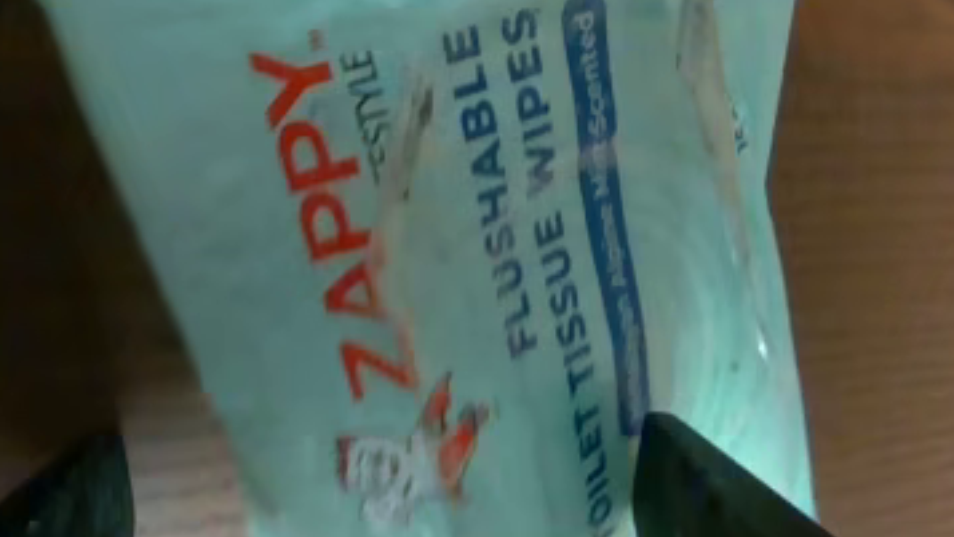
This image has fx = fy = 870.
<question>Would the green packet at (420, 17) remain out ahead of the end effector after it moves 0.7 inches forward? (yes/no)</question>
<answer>no</answer>
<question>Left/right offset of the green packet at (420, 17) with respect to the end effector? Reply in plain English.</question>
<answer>0.2 inches to the right, more or less.</answer>
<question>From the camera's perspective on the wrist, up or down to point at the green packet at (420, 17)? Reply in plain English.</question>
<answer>Needs to go up.</answer>
